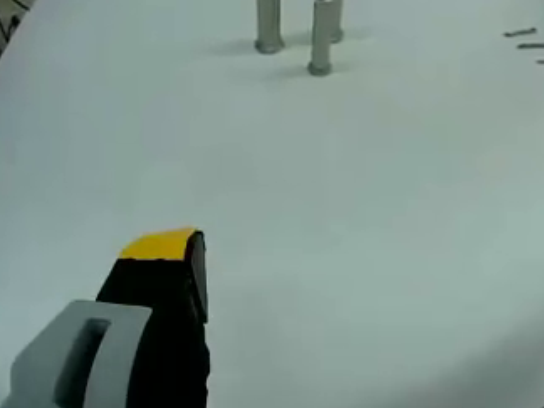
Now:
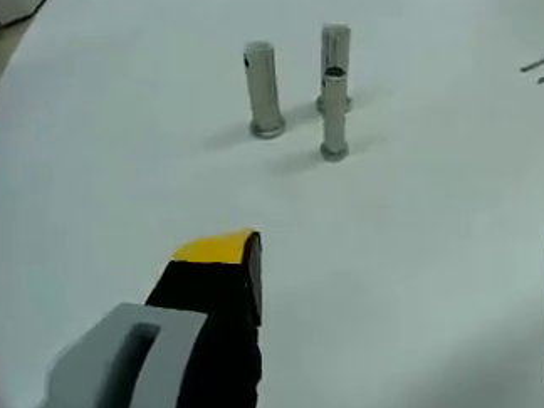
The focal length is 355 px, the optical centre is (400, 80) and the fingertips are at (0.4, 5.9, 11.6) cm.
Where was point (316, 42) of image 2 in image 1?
out of view
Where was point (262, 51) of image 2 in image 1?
out of view
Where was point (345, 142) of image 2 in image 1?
[329, 62]
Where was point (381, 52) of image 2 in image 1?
[383, 3]
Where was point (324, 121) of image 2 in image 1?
[313, 42]
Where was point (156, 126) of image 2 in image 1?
[174, 37]
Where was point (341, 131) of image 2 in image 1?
[326, 52]
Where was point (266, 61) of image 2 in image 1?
out of view
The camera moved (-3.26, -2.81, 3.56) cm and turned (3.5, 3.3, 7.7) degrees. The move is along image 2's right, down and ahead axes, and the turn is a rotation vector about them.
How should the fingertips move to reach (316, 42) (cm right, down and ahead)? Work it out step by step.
Same point in image 1: out of view, so can't triangulate
Depth ≈ 33.5 cm
Right of the camera ≈ -8.2 cm
Down from the camera ≈ -3.6 cm
From the fingertips = (right, down, depth) - fingertips = (-8.2, -3.6, 33.5) - (0.4, 5.9, 11.6) = (-8.6, -9.5, 21.9) cm
Would the fingertips close on that exact spot? no
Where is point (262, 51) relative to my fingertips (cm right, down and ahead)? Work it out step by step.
Same point in image 1: out of view, so can't triangulate
Depth ≈ 19.7 cm
Right of the camera ≈ -8.1 cm
Down from the camera ≈ -1.7 cm
From the fingertips = (right, down, depth) - fingertips = (-8.1, -1.7, 19.7) - (0.4, 5.9, 11.6) = (-8.5, -7.6, 8.1) cm
Would the fingertips close on that exact spot? no
